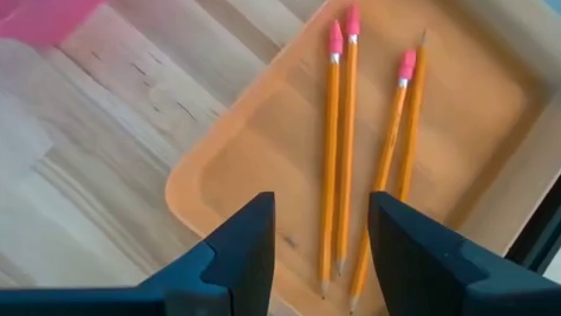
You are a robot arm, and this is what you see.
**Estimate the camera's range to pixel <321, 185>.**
Close to 287 millimeters.

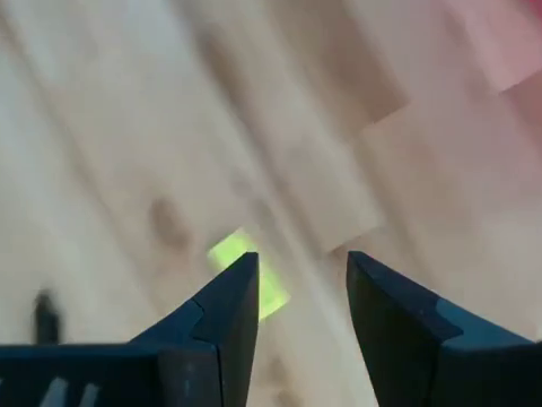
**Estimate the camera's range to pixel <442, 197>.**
Close to 191 millimeters.

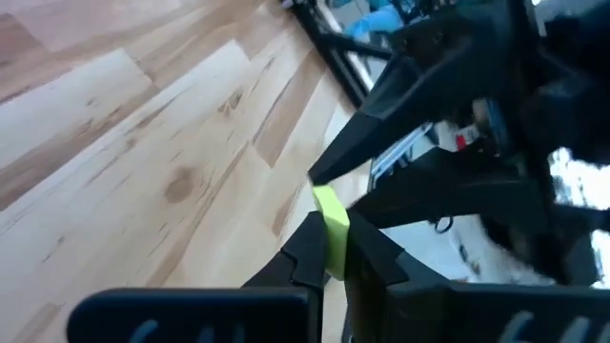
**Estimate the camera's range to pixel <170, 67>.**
Close to 285 millimeters.

